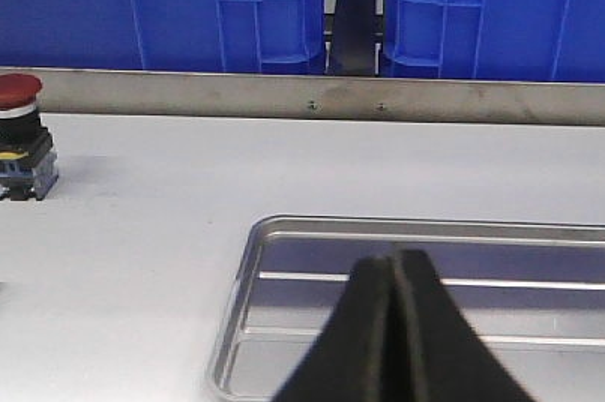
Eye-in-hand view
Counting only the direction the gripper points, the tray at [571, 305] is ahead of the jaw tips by 9.5 inches.
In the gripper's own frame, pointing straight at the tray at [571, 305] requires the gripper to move down.
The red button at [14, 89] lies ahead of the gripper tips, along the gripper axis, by 13.2 inches.
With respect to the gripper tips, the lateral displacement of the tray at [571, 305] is 3.9 inches right.
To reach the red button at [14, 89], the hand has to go left.
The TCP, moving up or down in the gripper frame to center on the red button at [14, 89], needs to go 3.1 inches down.
